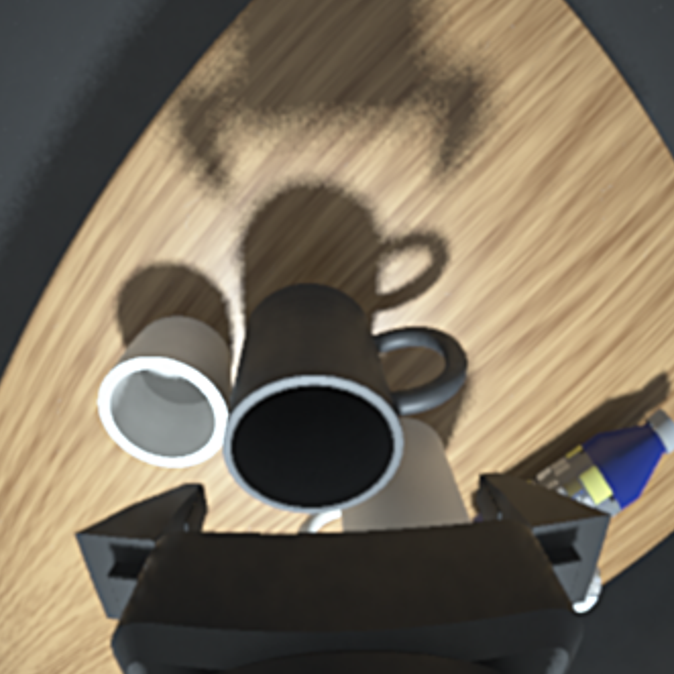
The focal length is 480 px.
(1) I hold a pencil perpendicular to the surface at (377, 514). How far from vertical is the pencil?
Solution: ~90°.
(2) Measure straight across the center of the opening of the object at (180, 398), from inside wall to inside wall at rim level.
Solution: ~53 millimeters.
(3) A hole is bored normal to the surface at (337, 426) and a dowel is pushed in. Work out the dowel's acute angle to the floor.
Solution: ~0°.
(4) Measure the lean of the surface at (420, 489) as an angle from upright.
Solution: ~0°.
